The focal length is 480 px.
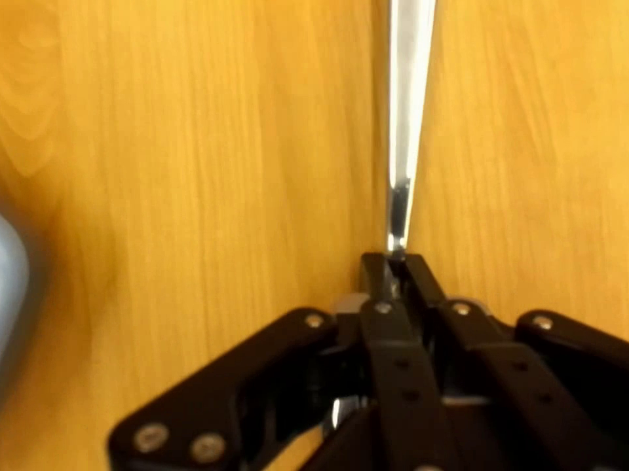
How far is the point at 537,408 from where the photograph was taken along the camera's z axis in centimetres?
8.4

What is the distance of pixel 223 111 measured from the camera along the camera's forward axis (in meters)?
0.184

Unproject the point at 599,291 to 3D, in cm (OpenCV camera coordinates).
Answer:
(10.1, 2.0, 17.1)

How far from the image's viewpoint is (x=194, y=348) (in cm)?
18.6

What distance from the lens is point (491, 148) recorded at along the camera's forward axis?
6.88 inches

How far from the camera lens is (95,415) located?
7.43 inches

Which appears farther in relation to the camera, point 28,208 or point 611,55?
point 28,208

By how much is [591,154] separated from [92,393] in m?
0.208

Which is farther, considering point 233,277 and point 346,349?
point 233,277

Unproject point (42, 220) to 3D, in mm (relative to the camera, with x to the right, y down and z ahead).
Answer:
(-108, -6, 190)

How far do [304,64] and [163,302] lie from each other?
10.7 centimetres

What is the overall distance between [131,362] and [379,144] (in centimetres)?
12.8

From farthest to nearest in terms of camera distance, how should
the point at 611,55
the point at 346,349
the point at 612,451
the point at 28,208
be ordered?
the point at 28,208
the point at 611,55
the point at 346,349
the point at 612,451

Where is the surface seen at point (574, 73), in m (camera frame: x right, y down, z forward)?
(0.092, -0.058, 0.172)

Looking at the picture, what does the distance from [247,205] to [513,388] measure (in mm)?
120

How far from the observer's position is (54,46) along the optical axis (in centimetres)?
18.9

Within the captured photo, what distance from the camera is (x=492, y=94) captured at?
17.4 cm

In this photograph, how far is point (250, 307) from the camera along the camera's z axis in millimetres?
184

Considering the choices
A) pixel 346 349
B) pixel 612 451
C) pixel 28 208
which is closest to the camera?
pixel 612 451

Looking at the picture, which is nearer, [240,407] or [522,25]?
[240,407]

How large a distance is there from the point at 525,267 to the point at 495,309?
1.9 cm

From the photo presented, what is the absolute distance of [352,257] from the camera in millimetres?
180

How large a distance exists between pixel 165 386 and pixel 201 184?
8.1 cm
